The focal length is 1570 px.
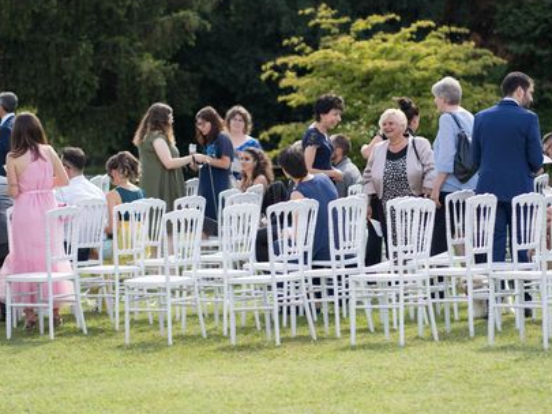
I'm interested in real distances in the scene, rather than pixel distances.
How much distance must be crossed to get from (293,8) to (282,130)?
660 cm

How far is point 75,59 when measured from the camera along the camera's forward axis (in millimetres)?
32878

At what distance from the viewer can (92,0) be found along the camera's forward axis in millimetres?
33432

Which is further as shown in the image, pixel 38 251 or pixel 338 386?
pixel 38 251

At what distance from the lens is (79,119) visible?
113 ft

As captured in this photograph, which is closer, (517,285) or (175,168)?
(517,285)

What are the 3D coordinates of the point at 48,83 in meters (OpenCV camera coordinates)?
(-4.80, -2.60, 33.27)

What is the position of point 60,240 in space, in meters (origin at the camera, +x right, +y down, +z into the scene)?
(-1.80, 0.28, 13.23)

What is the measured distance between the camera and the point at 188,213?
39.6ft

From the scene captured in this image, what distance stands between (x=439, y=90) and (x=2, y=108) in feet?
18.1

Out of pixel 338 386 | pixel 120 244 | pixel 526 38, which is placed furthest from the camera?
pixel 526 38

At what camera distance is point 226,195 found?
14.5 meters

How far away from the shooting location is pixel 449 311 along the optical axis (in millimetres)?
12638

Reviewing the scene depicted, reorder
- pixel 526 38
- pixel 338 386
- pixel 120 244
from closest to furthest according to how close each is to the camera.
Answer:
pixel 338 386 → pixel 120 244 → pixel 526 38

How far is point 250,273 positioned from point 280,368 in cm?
213

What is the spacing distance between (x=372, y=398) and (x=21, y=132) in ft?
17.7

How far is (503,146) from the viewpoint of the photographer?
1231 centimetres

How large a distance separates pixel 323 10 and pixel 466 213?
23.4m

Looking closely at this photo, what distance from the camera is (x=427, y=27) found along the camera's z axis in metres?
36.5

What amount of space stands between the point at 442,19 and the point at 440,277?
23.8 meters

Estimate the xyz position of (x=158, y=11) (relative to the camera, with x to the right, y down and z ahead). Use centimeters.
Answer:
(-265, -443, 3565)

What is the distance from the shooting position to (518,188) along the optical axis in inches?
483

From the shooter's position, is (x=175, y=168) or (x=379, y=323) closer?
(x=379, y=323)
